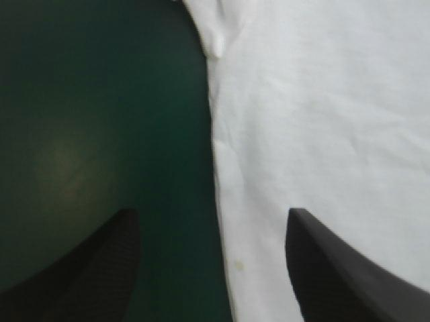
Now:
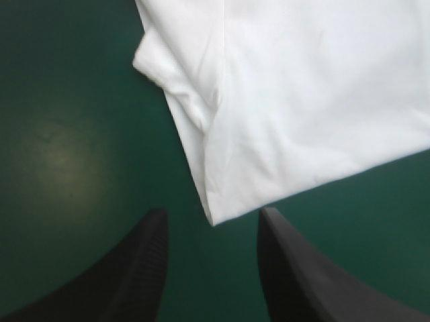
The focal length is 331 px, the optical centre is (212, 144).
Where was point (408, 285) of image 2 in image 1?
out of view
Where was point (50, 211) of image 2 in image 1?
out of view
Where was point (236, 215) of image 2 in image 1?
out of view
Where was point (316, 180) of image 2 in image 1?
out of view
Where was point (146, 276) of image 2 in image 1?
on the gripper
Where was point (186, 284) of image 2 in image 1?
out of view
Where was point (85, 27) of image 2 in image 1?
[183, 307]
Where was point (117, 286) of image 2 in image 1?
on the gripper
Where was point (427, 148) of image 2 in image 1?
out of view
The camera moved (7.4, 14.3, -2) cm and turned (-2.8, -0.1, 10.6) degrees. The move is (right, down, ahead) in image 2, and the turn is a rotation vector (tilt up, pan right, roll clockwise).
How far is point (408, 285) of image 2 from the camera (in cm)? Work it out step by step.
In image 1: out of view, so can't triangulate
Depth by eye ~ 23.7 cm
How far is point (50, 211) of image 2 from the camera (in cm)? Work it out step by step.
In image 1: out of view, so can't triangulate
Depth by eye ~ 21.6 cm
